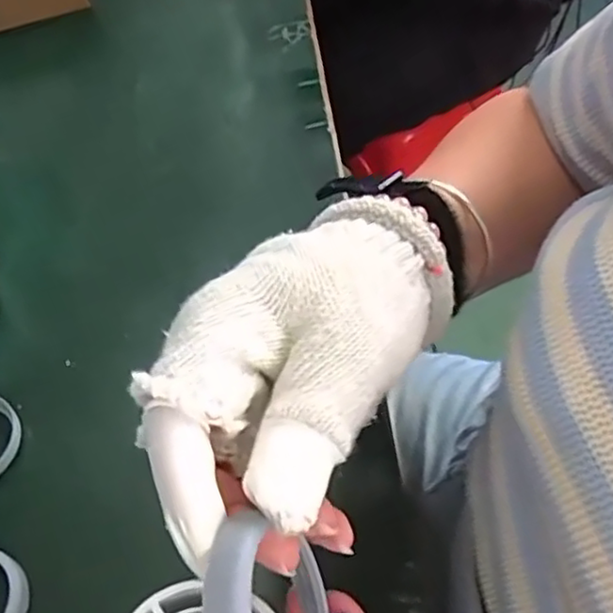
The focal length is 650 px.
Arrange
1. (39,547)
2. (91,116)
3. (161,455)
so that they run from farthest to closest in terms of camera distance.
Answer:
1. (91,116)
2. (39,547)
3. (161,455)

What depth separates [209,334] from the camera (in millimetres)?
197

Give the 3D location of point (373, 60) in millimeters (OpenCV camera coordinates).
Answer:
(84, -313, 840)

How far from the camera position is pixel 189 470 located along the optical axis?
180mm

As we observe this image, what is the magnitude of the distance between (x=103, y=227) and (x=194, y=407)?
0.342 m

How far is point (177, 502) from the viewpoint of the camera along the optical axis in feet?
0.574

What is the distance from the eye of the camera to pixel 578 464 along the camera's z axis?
220 mm

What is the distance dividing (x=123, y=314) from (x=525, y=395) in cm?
30.7

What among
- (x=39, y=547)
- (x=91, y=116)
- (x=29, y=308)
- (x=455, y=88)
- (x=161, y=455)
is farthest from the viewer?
(x=455, y=88)

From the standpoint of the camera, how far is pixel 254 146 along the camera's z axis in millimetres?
508

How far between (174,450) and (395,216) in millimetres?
118

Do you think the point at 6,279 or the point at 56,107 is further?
the point at 56,107

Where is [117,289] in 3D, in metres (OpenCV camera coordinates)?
(-0.141, -0.013, 0.474)

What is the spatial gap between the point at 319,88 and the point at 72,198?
0.219 meters

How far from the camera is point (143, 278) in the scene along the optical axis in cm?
48.7

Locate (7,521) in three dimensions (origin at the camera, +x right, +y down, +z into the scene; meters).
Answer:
(-0.164, 0.118, 0.343)

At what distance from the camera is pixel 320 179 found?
19.84 inches

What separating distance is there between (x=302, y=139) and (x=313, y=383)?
1.143 ft

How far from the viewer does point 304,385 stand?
19.3cm

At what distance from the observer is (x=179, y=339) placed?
0.199m

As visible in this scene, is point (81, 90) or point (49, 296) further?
point (81, 90)

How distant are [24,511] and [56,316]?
15.0 centimetres

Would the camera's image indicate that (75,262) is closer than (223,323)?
No
